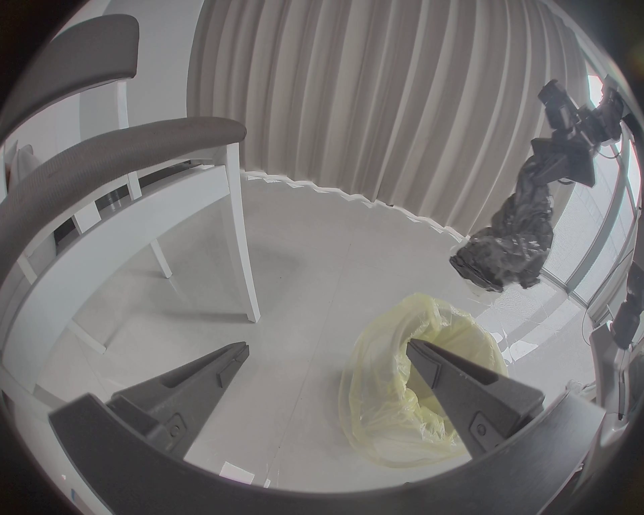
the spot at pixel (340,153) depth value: 111.4 cm
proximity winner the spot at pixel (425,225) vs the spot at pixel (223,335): The spot at pixel (223,335)
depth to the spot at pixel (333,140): 104.2 cm
